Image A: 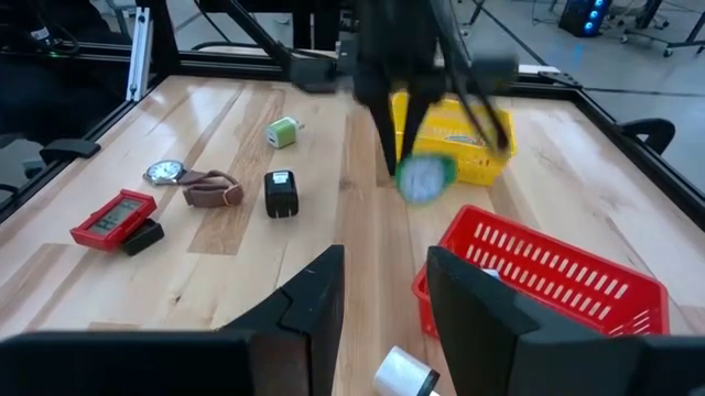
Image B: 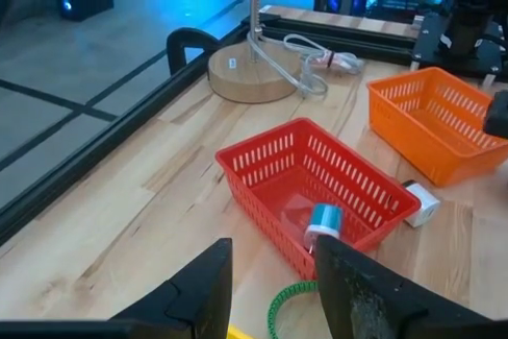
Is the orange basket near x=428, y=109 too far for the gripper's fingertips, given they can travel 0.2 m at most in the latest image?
Yes
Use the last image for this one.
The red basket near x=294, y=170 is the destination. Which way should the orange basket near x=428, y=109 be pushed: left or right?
left
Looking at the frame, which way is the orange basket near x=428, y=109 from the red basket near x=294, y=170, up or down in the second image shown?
up
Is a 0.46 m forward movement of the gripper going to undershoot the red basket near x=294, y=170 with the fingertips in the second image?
No
